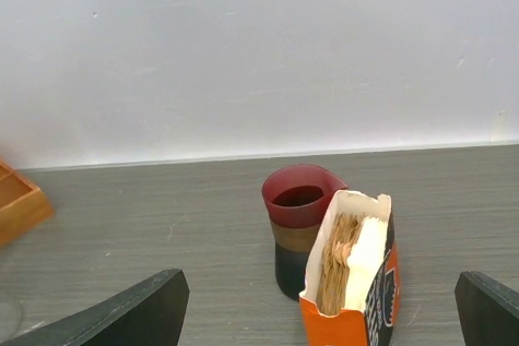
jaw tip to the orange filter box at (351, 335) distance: 22.5 centimeters
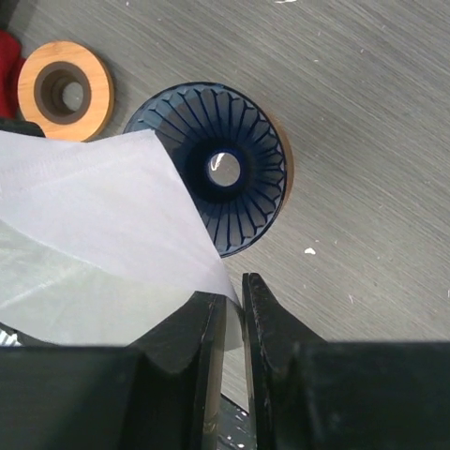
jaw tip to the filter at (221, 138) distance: 14.3 centimeters
